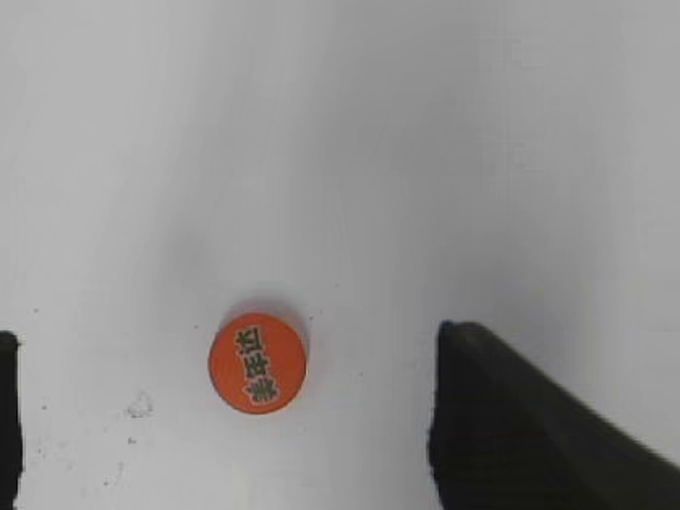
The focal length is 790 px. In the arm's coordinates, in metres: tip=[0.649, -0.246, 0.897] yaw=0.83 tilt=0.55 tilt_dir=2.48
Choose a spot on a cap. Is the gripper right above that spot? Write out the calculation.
Cap: at (258, 365)
Where the gripper would land: (239, 359)
Gap right in the picture ~ 0.006 m
Gap up in the picture ~ -0.002 m
Picture right, in the arm's axes = (cos(yaw), sin(yaw)) = (cos(0.83), sin(0.83)) = (0.675, 0.738)
Picture up, in the arm's axes = (-sin(yaw), cos(yaw)) = (-0.738, 0.675)
Move = gap right * picture right + gap up * picture up = 0.006 * (0.675, 0.738) + (-0.002) * (-0.738, 0.675) = (0.006, 0.003) m
Goal = tip + move = (0.649, -0.246) + (0.006, 0.003) = (0.655, -0.243) m
Length of the move = sqrt(0.006**2 + 0.003**2) = 0.007 m
Lined up (within 0.02 m)? 0.007 < 0.02, so yes
